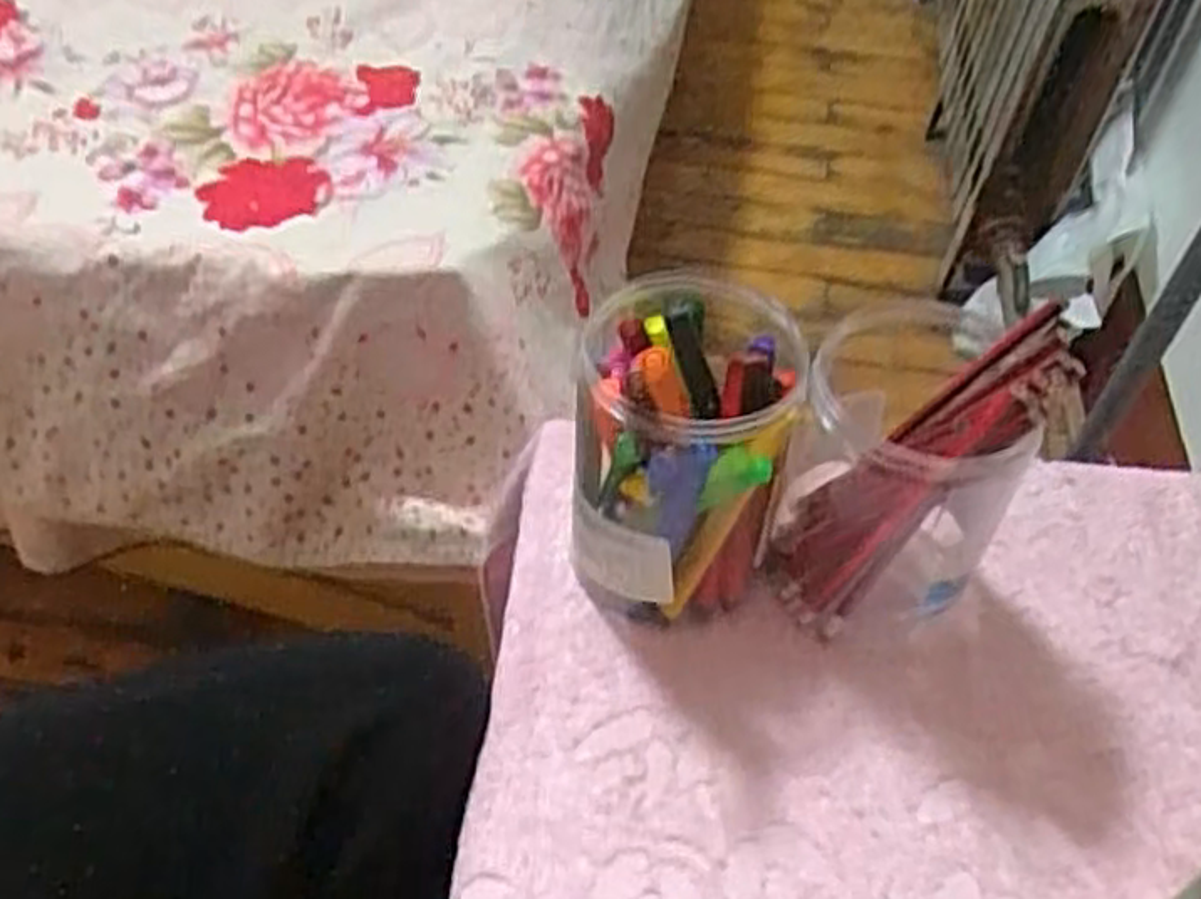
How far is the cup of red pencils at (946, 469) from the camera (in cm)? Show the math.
Edge pixels: (914, 298), (914, 621)
True size ≈ 15.0 cm
Size in the image = 621 - 298 = 323 px
Focal length ≈ 1150 px
Depth = focal length × true size / size in the image = 1150 × 15.0 / 323 = 53.4 cm
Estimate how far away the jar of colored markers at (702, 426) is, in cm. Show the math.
Edge pixels: (676, 271), (676, 620)
True size ≈ 16.1 cm
Size in the image = 620 - 271 = 349 px
Depth = focal length × true size / size in the image = 1150 × 16.1 / 349 = 53.1 cm
